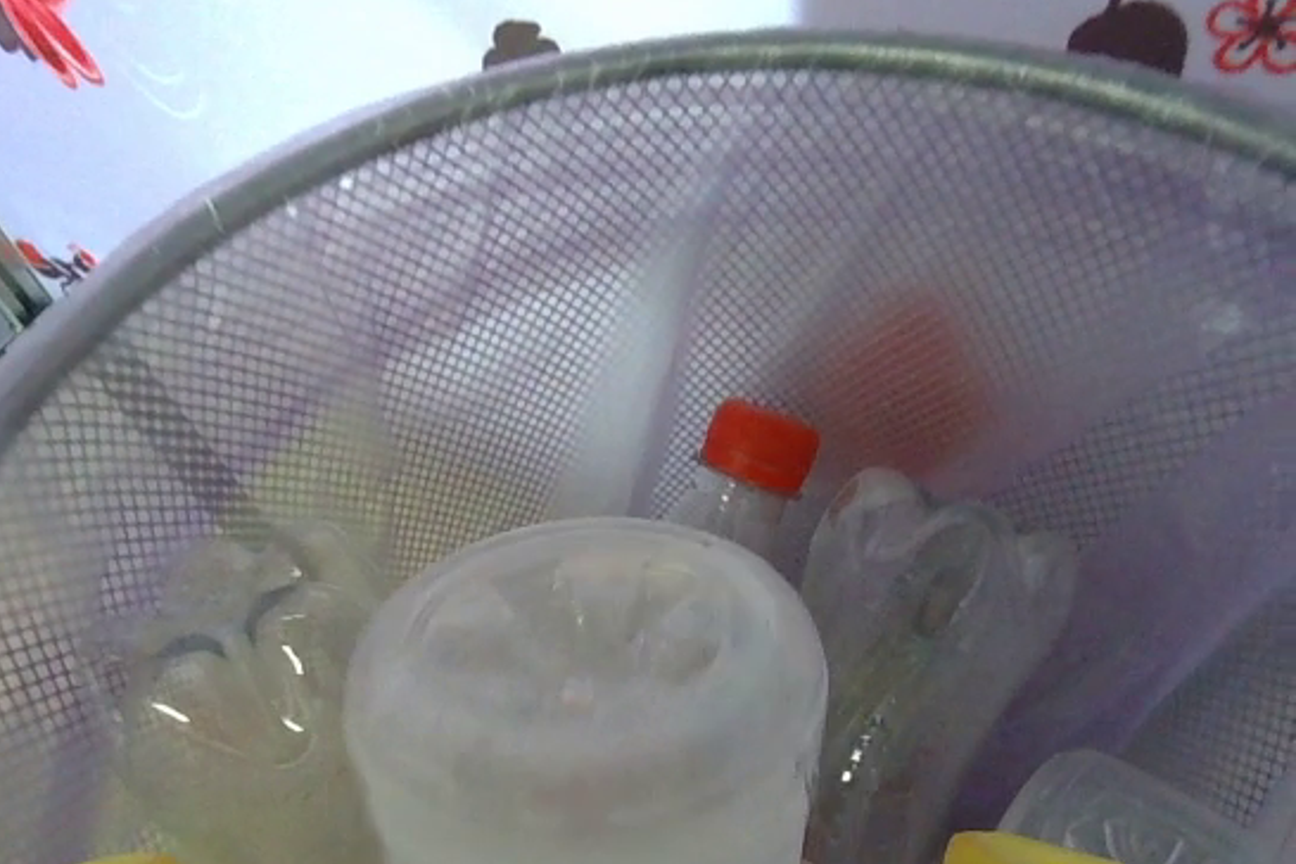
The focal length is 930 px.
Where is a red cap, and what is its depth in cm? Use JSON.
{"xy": [760, 447], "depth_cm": 25.3}
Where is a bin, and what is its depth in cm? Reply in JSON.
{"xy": [1002, 264], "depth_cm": 19.8}
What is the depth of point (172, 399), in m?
0.19
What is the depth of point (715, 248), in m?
0.22
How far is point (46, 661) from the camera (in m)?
0.16
